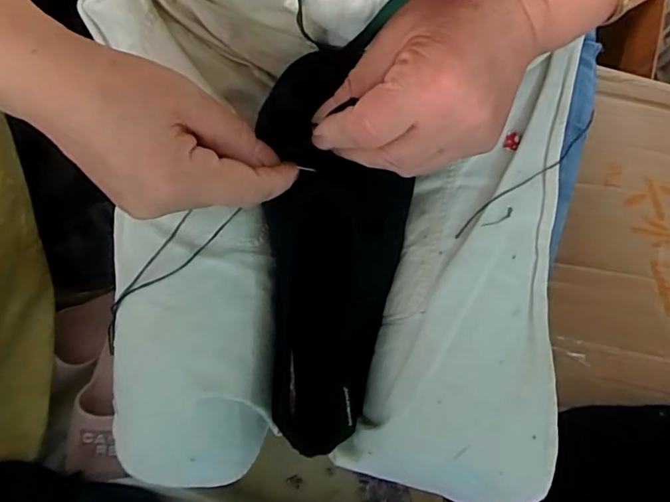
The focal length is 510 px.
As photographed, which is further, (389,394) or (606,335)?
(606,335)

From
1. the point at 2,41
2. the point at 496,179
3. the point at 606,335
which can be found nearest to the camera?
the point at 2,41

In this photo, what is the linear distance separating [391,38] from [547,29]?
77mm

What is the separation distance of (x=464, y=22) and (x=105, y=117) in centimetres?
16.6

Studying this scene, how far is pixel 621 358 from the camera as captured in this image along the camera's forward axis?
18.22 inches

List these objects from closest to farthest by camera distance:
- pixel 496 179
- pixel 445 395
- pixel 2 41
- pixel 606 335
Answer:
pixel 2 41, pixel 445 395, pixel 496 179, pixel 606 335

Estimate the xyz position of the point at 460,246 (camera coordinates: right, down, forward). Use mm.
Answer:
(79, -3, 322)

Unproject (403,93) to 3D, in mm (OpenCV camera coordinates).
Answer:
(30, -70, 227)

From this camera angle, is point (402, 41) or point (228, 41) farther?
point (228, 41)

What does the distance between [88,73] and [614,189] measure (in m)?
0.47

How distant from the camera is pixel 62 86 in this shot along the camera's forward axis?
227mm

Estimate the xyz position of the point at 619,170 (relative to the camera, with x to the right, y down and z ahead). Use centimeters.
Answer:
(27.7, -7.8, 49.7)

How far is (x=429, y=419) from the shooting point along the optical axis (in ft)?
0.99

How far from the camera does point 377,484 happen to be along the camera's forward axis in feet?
2.38

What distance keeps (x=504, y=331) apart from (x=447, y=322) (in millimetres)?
37

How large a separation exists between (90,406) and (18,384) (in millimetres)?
91

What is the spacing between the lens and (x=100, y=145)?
0.23 meters

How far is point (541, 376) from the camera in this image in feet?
1.03

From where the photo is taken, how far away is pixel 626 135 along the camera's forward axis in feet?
1.64

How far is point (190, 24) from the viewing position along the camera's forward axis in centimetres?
35.3

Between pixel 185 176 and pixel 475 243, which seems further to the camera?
pixel 475 243

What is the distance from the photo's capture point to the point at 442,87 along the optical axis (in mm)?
222

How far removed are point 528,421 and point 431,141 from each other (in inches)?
7.00
